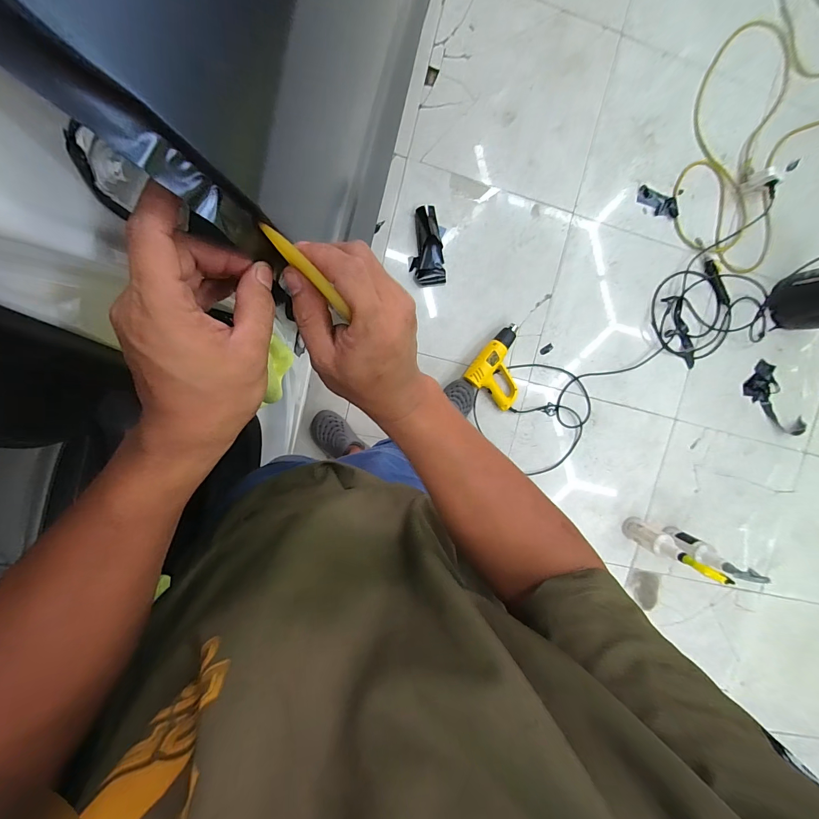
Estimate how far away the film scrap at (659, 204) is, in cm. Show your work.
Endpoints: (636, 195), (678, 213)
Actual size ≈ 16.7 cm
Apparent size = sqrt((678 - 636)^2 + (213 - 195)^2) = 46 px
Focal length ≈ 360 px
Distance = focal length * actual size / apparent size = 360 * 16.7 / 46 = 130.7 cm
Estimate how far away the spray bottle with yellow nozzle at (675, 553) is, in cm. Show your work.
Endpoints: (622, 522), (734, 585)
Actual size ≈ 44.3 cm
Apparent size = sqrt((734 - 622)^2 + (585 - 522)^2) = 129 px
Distance = focal length * actual size / apparent size = 360 * 44.3 / 129 = 123.6 cm
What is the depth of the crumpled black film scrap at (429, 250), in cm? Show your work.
Endpoints: (420, 206), (429, 286)
Actual size ≈ 27.2 cm
Apparent size = sqrt((429 - 420)^2 + (286 - 206)^2) = 81 px
Distance = focal length * actual size / apparent size = 360 * 27.2 / 81 = 120.9 cm
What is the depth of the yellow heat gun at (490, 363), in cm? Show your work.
Endpoints: (504, 327), (504, 411)
Actual size ≈ 28.9 cm
Apparent size = 411 - 327 = 84 px
Distance = focal length * actual size / apparent size = 360 * 28.9 / 84 = 123.9 cm
